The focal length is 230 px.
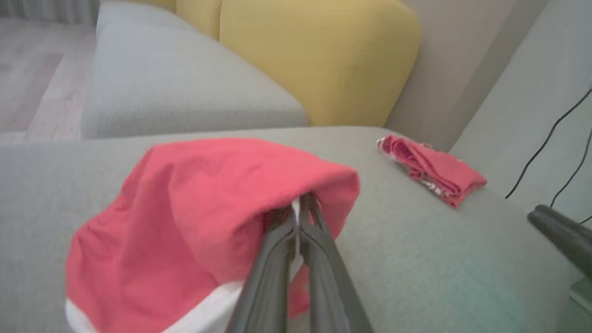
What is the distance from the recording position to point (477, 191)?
43.8 centimetres

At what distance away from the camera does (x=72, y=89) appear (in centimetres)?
113.3

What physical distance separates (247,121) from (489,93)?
2.968 ft

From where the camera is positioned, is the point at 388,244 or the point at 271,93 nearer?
the point at 388,244

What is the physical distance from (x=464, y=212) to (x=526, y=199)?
0.661m

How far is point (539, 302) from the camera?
0.257m

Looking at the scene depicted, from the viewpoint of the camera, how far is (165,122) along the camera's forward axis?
1.590ft

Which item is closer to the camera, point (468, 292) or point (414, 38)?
point (468, 292)

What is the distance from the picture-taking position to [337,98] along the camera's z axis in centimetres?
69.6

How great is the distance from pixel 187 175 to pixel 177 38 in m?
1.131

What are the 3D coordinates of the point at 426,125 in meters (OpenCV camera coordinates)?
(0.457, -0.181, 0.784)

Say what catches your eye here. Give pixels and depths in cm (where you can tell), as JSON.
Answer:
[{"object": "yellow backrest", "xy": [319, 59], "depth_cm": 70.7}, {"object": "white band", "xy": [208, 314]}]

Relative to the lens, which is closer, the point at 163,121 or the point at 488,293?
the point at 488,293

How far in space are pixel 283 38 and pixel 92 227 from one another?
0.883m

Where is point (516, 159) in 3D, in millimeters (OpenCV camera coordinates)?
(786, -61, 775)

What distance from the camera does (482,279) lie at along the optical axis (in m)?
0.255

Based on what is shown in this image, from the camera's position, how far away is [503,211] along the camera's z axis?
15.96 inches

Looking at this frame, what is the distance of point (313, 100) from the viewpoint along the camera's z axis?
75.3cm
